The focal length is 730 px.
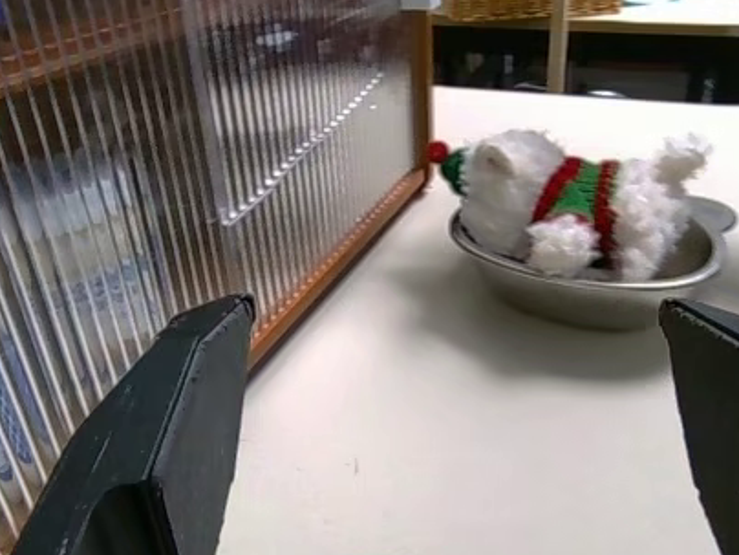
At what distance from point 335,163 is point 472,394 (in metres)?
0.157

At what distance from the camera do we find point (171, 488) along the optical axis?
0.232 feet

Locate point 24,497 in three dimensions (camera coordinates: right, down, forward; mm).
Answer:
(-113, 72, 237)

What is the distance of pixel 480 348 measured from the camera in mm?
355

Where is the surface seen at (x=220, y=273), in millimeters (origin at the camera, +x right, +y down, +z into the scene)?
(-65, -2, 320)

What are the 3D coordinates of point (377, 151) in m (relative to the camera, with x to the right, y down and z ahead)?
(0.005, -0.080, 0.453)

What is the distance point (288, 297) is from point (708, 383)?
0.301m

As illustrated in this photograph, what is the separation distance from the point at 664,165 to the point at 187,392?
1.145 feet

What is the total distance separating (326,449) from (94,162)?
0.471ft

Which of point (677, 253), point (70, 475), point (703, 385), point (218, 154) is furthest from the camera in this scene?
point (677, 253)

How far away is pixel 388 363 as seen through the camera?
350mm

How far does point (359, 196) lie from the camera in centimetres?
44.1

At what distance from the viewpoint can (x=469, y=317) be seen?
38.0 cm

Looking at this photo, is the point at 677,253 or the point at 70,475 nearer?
the point at 70,475

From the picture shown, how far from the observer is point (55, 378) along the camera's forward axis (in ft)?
0.796

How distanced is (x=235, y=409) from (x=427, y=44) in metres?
0.435

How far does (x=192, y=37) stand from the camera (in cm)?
28.1

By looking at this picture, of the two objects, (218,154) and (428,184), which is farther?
(428,184)

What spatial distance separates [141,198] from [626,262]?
0.229 metres

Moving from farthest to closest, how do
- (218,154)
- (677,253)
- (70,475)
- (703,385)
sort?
(677,253) → (218,154) → (703,385) → (70,475)

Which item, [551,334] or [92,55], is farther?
[551,334]

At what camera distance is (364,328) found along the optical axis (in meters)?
0.379

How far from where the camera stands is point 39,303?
0.232 meters
